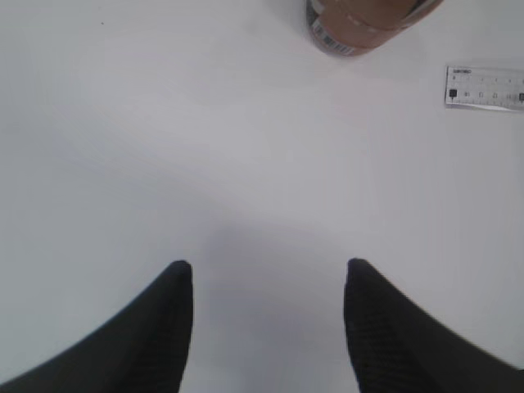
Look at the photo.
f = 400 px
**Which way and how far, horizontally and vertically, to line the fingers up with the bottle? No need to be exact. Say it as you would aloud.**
Four centimetres to the right, seven centimetres up

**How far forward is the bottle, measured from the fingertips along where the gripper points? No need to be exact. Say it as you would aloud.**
Twelve centimetres

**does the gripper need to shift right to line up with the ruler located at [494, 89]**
Yes

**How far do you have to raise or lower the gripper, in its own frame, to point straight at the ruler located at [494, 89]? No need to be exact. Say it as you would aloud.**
Three centimetres up

